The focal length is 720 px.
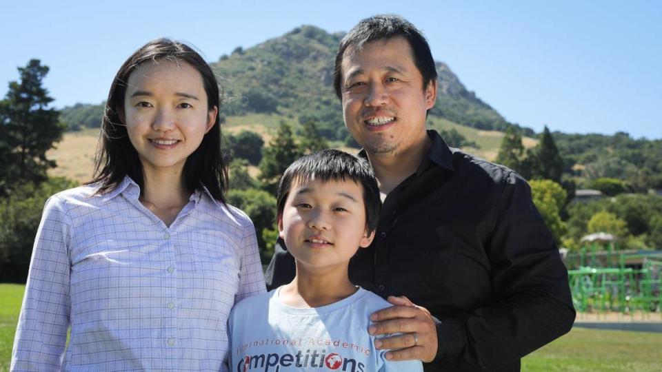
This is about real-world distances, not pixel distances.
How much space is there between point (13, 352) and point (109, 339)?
16.0 inches

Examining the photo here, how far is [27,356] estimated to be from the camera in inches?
109

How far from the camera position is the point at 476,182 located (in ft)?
10.9

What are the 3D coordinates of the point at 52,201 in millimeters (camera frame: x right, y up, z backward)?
(-1104, -62, -2865)

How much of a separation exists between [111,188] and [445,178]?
4.99 ft

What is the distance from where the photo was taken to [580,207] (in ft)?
228

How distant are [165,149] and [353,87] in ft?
3.60

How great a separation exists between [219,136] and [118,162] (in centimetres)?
50

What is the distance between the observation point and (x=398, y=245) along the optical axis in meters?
3.29

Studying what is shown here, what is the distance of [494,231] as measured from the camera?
3227 millimetres

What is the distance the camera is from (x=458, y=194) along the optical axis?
3.32 m

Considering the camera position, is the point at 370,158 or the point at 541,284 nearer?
the point at 541,284

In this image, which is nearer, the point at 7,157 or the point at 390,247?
the point at 390,247

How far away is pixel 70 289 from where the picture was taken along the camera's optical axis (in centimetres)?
285

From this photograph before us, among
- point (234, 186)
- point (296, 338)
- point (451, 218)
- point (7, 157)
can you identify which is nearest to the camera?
point (296, 338)

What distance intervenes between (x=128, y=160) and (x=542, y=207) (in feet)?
174

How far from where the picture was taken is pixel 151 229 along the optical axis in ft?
9.76

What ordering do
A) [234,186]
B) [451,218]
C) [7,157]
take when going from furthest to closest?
[234,186] → [7,157] → [451,218]

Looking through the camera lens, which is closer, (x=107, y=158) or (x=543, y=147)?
(x=107, y=158)

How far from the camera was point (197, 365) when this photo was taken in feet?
9.35

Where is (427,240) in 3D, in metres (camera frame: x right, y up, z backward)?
(0.44, -0.25, -3.27)

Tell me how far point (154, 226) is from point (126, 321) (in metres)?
0.41

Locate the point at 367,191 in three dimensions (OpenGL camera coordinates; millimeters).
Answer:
(155, -25, -3031)
